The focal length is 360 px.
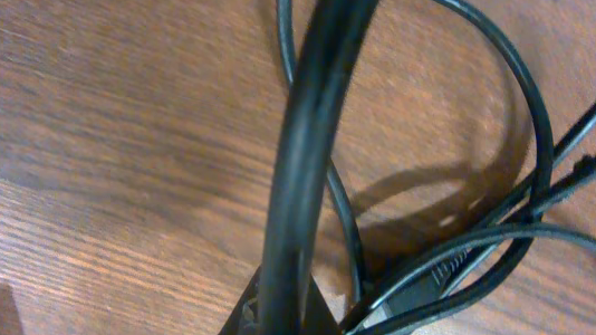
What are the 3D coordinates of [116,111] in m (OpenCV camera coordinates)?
(-0.065, -0.020, 0.128)

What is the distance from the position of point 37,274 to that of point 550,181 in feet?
0.66

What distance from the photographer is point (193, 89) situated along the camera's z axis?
0.13 m

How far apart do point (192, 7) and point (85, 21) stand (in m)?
0.04

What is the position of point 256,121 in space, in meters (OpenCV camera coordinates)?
(-0.016, -0.018, 0.138)

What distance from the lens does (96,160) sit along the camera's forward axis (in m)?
0.12

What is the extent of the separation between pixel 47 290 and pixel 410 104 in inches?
5.95

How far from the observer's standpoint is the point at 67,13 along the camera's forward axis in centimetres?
12.6

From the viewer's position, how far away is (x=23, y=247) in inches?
4.71

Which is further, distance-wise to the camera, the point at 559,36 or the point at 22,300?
the point at 559,36

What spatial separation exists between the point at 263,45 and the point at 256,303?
3.97 inches

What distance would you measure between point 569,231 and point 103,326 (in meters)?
0.19

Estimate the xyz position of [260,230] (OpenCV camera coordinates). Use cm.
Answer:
(-1.4, 2.3, 13.6)

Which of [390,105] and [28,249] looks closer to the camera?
[28,249]

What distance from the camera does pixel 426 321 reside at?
0.14 m

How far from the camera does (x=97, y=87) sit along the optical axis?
127mm

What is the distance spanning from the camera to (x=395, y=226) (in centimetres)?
14.7

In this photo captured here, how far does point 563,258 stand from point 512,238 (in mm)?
36

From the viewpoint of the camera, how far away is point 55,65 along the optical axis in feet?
0.41

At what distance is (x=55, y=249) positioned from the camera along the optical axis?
0.399 ft

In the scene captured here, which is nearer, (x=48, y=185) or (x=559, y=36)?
(x=48, y=185)
